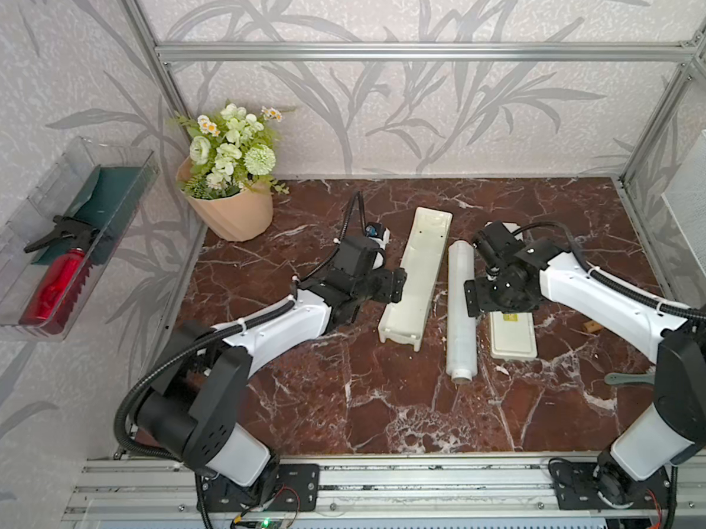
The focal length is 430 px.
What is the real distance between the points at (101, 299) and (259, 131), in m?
0.440
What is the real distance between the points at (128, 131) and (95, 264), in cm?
38.3
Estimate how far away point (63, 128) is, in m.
0.732
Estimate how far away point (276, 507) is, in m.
0.725
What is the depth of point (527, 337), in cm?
90.0
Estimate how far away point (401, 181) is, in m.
1.235
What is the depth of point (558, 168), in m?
1.257
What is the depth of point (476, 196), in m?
1.197
